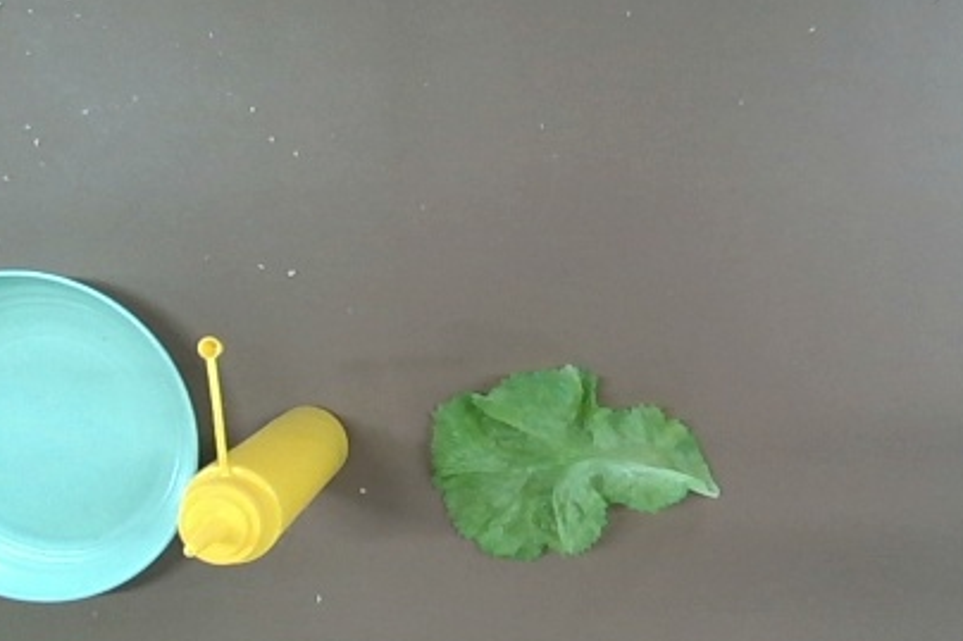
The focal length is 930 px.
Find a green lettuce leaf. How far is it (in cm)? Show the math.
Position in the image: (532, 461)
Opposite edges: (446, 503), (664, 413)
Apparent size = √((664 − 446)² + (503 − 413)²) = 236 px
True size ≈ 14.1 cm
Depth = focal length × true size ÷ apparent size = 930 × 14.1 ÷ 236 = 55.6 cm
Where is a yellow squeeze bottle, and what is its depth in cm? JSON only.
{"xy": [246, 496], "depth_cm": 40.9}
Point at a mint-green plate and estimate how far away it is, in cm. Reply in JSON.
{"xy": [29, 425], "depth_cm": 55.2}
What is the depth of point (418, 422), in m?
0.55
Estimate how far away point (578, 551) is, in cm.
54.1
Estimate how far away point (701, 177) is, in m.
0.53
